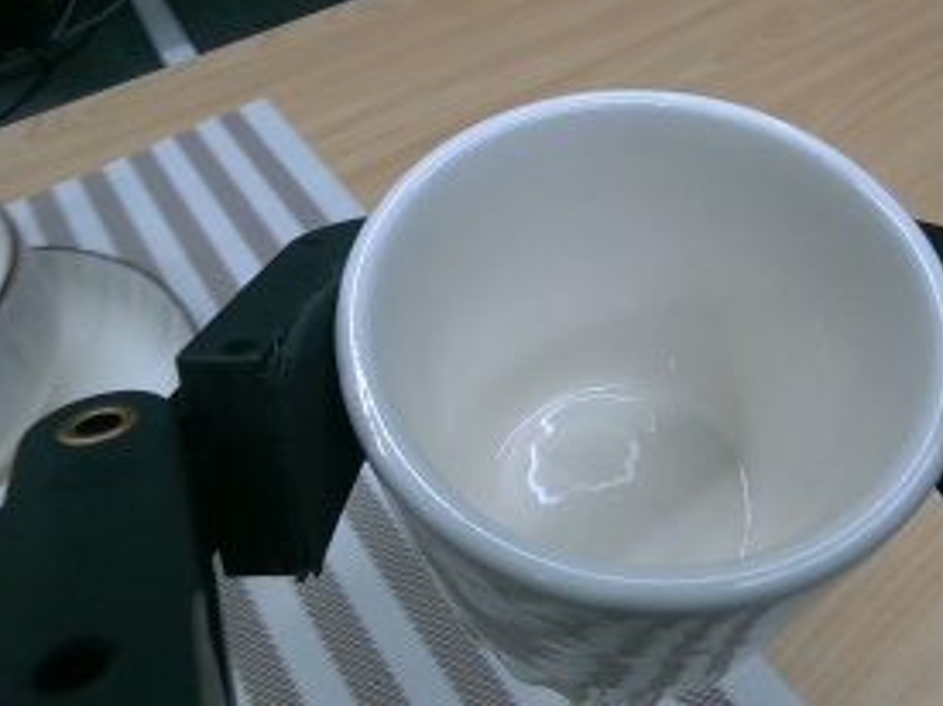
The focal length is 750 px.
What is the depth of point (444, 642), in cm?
21.0
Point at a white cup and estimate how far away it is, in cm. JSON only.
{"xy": [649, 354], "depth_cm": 12.6}
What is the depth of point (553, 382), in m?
0.127
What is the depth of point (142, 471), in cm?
6.4
